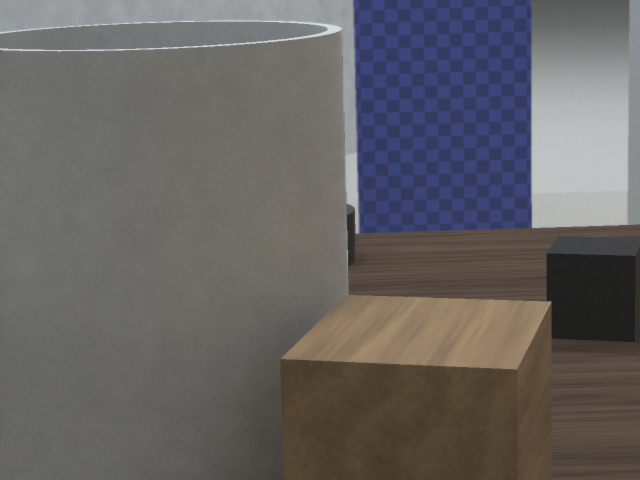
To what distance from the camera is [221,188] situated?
0.323 meters

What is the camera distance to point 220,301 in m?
0.327

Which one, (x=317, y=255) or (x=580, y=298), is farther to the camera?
(x=580, y=298)

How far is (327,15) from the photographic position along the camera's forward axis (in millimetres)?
5535

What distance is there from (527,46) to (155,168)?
9.631ft

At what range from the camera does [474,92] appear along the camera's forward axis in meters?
3.212

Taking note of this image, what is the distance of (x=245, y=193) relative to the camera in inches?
12.80

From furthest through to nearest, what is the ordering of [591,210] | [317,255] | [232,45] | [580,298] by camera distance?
[591,210] > [580,298] > [317,255] > [232,45]

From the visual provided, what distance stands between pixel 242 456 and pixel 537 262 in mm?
273

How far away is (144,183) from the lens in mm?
319

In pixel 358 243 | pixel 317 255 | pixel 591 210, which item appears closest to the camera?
pixel 317 255

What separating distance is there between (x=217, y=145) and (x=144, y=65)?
22 millimetres

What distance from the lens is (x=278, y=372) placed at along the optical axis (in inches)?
13.25

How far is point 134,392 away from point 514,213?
2968mm

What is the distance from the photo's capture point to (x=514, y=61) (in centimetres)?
320.2

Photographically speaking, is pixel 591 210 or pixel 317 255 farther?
pixel 591 210

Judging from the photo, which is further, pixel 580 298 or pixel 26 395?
pixel 580 298

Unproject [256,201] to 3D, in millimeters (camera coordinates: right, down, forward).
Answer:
(-13, -8, 327)

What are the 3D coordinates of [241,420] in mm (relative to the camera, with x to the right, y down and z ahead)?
(-16, 37, 333)

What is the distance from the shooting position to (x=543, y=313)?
318 mm

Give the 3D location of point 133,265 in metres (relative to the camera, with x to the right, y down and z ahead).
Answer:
(-0.037, 0.005, 0.322)

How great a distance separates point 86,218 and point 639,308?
0.223 meters
